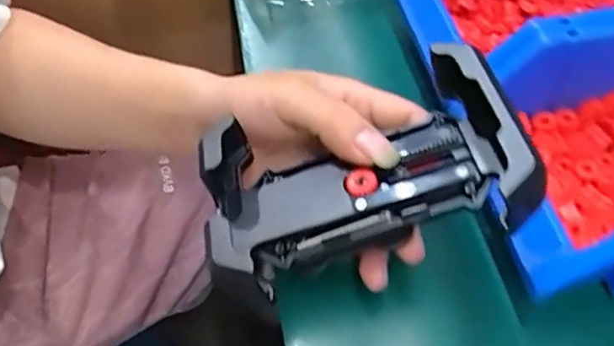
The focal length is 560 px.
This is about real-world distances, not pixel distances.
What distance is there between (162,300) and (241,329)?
447 millimetres

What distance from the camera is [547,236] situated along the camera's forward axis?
26.2 centimetres

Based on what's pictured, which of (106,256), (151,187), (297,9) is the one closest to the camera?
(297,9)

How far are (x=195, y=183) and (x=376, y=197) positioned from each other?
1.170 ft

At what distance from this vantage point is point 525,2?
0.395m

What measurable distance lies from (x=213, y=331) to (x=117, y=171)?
518mm

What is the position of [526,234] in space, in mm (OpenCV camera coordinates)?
(104, 29, 266)

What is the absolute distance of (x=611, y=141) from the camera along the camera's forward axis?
0.330 meters

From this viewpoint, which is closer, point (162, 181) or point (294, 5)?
point (294, 5)

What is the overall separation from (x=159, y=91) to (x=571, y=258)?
0.230 m

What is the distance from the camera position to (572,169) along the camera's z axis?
31.6cm

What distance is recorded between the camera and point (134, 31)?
52.0 centimetres

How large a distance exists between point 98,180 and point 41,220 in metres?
0.067

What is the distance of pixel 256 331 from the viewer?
0.967m

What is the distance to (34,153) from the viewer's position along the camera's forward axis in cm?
57.3

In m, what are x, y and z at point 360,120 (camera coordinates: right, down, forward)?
(0.025, -0.025, 0.262)

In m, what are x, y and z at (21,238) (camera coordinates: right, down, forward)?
(-0.241, 0.055, 0.475)

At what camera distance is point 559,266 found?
0.253 meters

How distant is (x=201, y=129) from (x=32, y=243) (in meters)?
0.256

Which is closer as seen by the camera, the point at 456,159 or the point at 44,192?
the point at 456,159

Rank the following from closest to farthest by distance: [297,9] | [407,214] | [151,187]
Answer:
[407,214] < [297,9] < [151,187]

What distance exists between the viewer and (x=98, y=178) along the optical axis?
1.774ft

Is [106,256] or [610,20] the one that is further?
[106,256]
